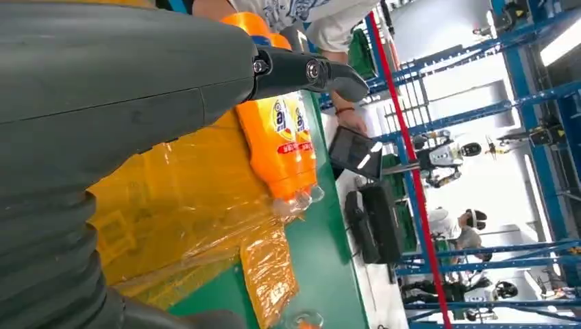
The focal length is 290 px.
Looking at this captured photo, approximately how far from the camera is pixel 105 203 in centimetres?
23.2

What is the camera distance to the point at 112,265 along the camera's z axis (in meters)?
0.23

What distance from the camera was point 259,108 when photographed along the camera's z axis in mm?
384

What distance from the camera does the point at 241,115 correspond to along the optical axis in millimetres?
401
